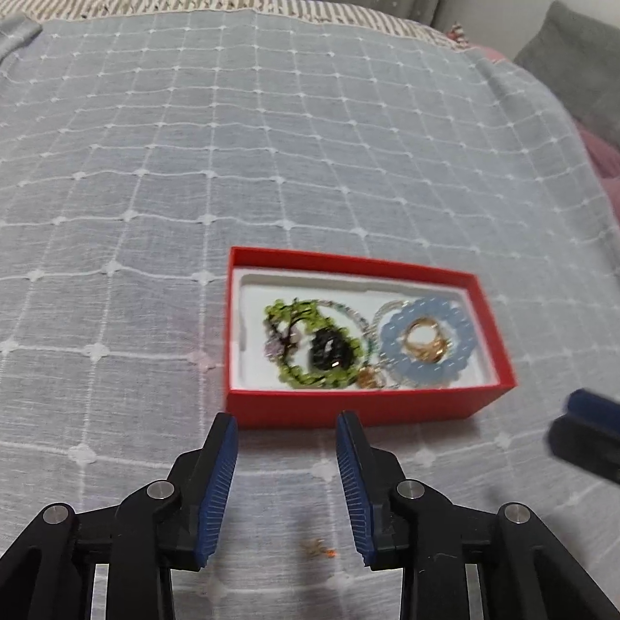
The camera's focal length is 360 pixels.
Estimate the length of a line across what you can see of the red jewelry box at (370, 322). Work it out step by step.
Real size ≈ 10.7 cm
Edge pixels: (370, 258), (370, 425)
Size in pixels = 425 - 258 = 167 px
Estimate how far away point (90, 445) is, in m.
0.18
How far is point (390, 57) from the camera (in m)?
0.56
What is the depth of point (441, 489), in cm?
20.3
